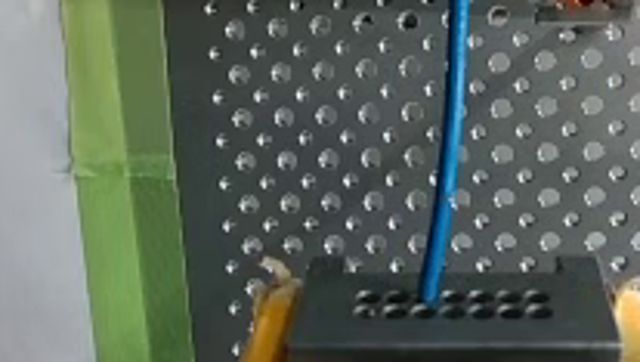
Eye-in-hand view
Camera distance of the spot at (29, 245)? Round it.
About 48 centimetres
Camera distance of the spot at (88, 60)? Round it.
About 45 centimetres
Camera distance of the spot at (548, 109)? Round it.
About 40 centimetres
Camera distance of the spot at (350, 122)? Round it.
About 42 centimetres
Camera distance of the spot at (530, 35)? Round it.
About 40 centimetres
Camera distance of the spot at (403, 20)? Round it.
About 41 centimetres
